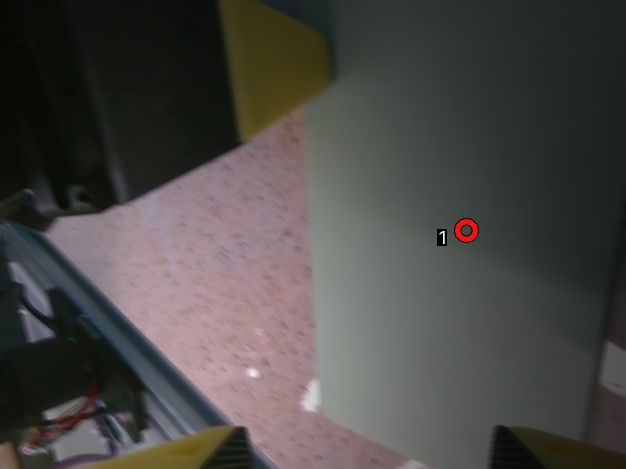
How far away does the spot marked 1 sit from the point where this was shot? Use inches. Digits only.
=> 5.1
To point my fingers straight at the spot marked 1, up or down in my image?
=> up
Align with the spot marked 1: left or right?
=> right
